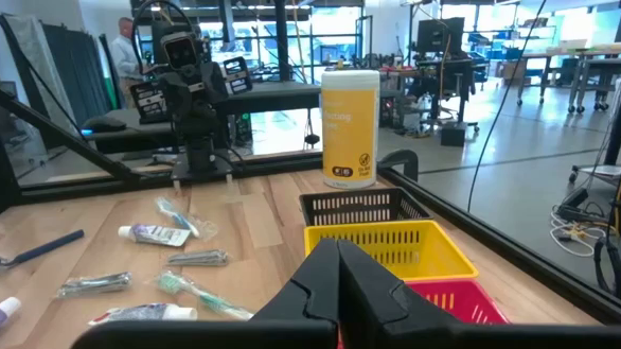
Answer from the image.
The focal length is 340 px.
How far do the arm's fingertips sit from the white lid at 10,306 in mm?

~403 mm

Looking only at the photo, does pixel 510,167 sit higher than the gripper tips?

yes

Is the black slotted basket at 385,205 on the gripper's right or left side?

right

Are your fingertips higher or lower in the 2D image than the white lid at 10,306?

higher

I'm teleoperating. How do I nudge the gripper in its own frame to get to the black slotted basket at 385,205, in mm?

104 mm right; 144 mm down; 383 mm forward

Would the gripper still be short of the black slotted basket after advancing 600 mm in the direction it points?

no

